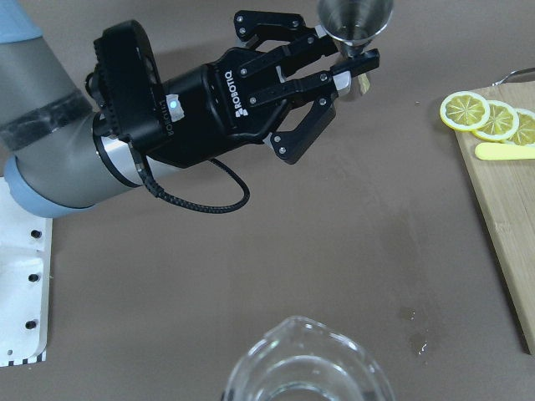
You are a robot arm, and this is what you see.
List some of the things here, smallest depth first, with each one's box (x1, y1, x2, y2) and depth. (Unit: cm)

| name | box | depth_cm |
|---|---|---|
| wooden cutting board | [456, 82, 535, 354] | 46.5 |
| yellow knife | [475, 143, 535, 160] | 47.4 |
| lemon slice | [472, 100, 519, 141] | 48.2 |
| lemon slice | [440, 91, 490, 131] | 49.6 |

